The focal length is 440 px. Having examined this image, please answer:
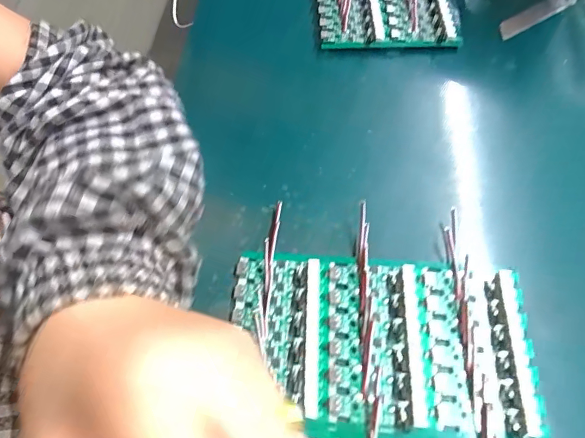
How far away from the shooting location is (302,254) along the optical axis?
1.010 feet

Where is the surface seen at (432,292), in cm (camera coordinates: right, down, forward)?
(9.2, 4.8, 29.8)

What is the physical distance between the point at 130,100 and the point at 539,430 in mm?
302

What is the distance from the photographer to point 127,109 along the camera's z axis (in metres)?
0.25

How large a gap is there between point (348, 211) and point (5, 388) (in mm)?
237

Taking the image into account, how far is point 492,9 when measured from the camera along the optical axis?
0.43 meters

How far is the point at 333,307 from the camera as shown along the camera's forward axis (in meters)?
0.29

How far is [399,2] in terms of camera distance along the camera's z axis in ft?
1.30

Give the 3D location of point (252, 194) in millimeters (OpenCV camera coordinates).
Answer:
(-31, -19, 330)

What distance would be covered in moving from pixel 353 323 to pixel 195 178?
0.14 metres

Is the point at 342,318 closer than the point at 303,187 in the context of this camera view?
Yes

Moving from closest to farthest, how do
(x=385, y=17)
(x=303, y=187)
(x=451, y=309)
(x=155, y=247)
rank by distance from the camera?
(x=155, y=247)
(x=451, y=309)
(x=303, y=187)
(x=385, y=17)

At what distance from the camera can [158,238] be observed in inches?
8.09

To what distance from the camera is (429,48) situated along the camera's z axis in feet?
1.25

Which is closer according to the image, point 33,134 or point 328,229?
point 33,134

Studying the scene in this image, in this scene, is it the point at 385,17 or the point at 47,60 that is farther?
the point at 385,17

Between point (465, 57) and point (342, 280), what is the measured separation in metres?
0.24

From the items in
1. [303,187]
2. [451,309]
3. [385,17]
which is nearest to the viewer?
[451,309]

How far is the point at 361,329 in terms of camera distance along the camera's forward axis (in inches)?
11.33

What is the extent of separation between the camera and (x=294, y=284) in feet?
0.98

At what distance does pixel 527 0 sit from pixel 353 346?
365 mm

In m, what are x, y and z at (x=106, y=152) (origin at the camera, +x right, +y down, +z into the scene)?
(-0.101, -0.036, 0.230)

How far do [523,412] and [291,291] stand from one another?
150 mm
